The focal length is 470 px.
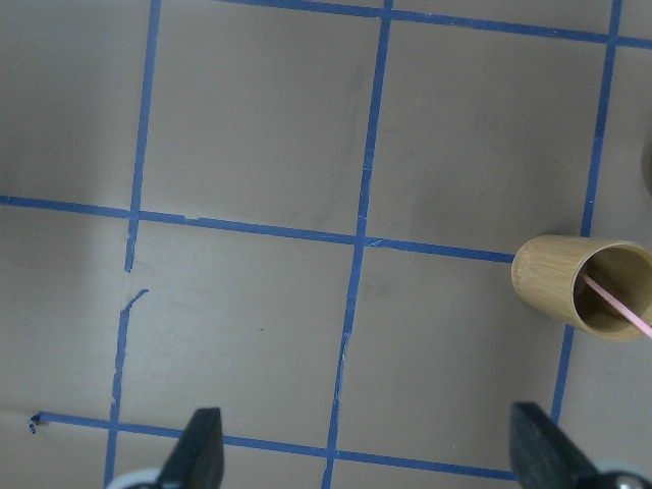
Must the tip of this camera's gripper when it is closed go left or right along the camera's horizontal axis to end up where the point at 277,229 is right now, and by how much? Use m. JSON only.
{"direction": "left", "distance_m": 0.067}

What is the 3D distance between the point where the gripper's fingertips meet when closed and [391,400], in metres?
0.387

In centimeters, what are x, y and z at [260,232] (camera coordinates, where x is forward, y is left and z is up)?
(51.5, 7.4, 1.3)

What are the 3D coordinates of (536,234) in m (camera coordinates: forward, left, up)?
(0.508, -0.223, 0.010)

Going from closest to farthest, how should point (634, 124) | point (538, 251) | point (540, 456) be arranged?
point (540, 456), point (538, 251), point (634, 124)

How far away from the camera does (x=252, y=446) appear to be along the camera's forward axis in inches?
20.93

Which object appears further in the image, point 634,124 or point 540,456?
point 634,124

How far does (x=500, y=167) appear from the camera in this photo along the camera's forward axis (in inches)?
19.86

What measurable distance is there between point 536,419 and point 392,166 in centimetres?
39.8

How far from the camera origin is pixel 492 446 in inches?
20.69

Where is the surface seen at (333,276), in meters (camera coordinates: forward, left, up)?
(0.517, -0.006, -0.035)

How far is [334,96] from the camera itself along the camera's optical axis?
1.651 feet

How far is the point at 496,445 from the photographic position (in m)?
0.525

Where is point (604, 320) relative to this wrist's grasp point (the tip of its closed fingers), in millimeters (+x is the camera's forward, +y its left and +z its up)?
(265, -237, -11)

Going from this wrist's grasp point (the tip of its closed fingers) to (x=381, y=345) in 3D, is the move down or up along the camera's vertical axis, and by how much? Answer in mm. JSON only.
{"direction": "down", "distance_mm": 54}

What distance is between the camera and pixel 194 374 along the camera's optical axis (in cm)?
52.8

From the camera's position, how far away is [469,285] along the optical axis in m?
0.514

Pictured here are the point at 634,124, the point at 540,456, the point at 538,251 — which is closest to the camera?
the point at 540,456

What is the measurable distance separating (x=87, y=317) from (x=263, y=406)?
0.220 m

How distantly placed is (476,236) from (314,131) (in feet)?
0.680

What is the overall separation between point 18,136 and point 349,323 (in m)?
0.415

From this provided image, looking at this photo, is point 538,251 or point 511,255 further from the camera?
point 511,255

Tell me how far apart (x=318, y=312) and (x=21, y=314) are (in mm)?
332

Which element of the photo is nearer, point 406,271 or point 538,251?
point 538,251

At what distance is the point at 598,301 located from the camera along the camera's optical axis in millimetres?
459

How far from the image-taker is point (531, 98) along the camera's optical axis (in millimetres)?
499
